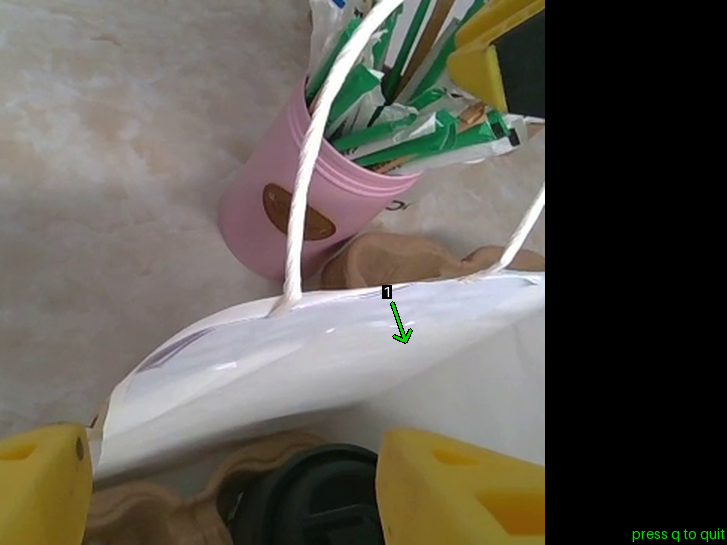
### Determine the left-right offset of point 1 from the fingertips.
2.8 inches to the right

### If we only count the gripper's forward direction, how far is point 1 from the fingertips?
Approximately 5.3 inches

